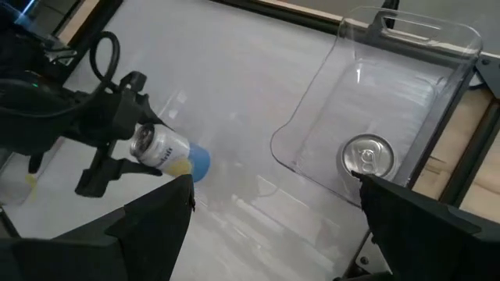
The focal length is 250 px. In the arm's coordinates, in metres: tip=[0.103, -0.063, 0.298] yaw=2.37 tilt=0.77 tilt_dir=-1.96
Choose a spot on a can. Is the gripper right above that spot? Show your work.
Can: pixel (162, 149)
Spot straight below the gripper: (331, 217)
Error right in the picture ~ -0.208 m
Error up in the picture ~ 0.088 m
Picture right, in the arm's axes = (cos(yaw), sin(yaw)) = (cos(2.37), sin(2.37)) = (-0.717, 0.697)
Picture up, in the arm's axes = (-sin(yaw), cos(yaw)) = (-0.697, -0.717)
Move = error right * picture right + error up * picture up = -0.208 * (-0.717, 0.697) + 0.088 * (-0.697, -0.717) = (0.088, -0.208) m
New position = tip + move = (0.103, -0.063) + (0.088, -0.208) = (0.191, -0.271) m
Length of the move = sqrt(0.088**2 + (-0.208)**2) = 0.226 m
Lined up (within 0.02 m)? 0.226 >= 0.02, so no
